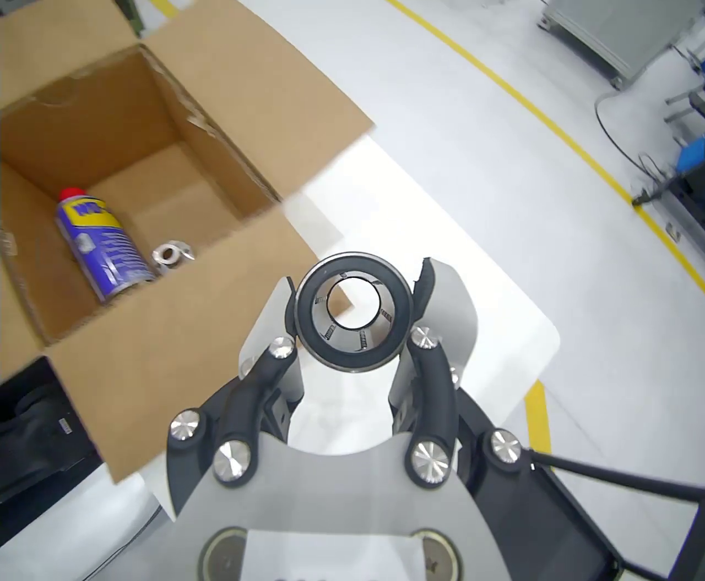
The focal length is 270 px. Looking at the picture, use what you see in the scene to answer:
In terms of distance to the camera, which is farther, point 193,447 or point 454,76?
point 454,76

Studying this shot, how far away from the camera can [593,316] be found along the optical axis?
1253 millimetres

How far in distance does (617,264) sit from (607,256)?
0.257ft

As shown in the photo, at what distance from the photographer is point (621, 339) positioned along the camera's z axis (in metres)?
1.240

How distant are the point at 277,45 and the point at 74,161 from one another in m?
0.336

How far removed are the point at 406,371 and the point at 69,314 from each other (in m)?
0.309

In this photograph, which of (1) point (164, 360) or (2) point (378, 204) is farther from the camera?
(2) point (378, 204)

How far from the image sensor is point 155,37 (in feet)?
0.960

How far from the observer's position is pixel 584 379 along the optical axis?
1139 millimetres

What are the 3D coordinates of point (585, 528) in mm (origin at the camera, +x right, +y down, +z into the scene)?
(533, 559, 502)

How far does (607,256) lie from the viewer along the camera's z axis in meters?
1.387

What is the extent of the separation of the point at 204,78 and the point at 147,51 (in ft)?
0.354

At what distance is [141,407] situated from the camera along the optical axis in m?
0.186

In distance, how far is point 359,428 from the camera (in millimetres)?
347

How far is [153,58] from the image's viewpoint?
0.961 ft

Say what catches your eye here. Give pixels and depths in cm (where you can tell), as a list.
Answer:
- hollow metal cylinder (353, 312)
- can (103, 245): 29.9 cm

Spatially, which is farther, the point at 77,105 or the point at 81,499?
the point at 81,499

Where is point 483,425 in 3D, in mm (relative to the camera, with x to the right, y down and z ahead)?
(40, 43, 75)
